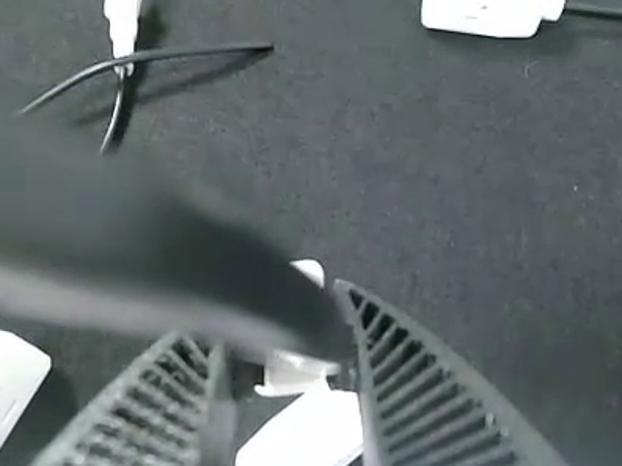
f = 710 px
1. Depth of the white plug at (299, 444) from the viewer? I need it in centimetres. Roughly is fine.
20 centimetres.
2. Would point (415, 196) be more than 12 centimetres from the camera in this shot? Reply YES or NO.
YES
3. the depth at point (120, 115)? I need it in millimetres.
Estimated at 295 millimetres.
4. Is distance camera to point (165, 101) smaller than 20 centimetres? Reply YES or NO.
NO
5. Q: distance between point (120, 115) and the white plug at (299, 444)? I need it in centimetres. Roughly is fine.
I get 16 centimetres.
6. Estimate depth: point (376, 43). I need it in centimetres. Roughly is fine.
I'd say 30 centimetres.
